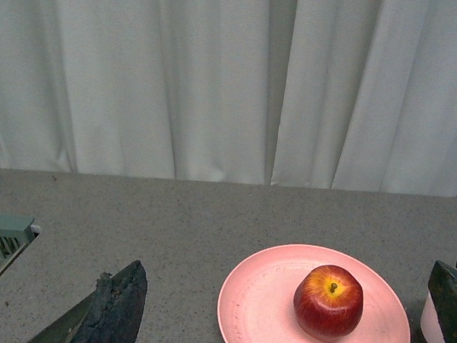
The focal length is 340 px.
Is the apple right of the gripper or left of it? Right
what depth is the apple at 36.5 cm
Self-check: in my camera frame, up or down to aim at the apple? Down
